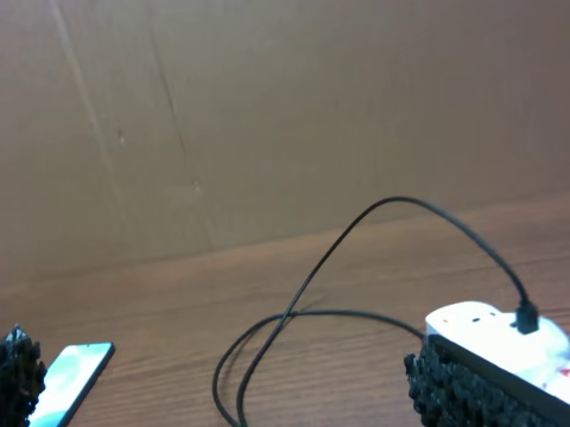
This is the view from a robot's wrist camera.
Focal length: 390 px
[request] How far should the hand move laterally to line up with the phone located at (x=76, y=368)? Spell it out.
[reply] Left seven inches
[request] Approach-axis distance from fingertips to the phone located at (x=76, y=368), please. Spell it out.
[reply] Ten inches
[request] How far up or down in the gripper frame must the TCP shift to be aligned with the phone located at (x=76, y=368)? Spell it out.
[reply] Down eleven inches
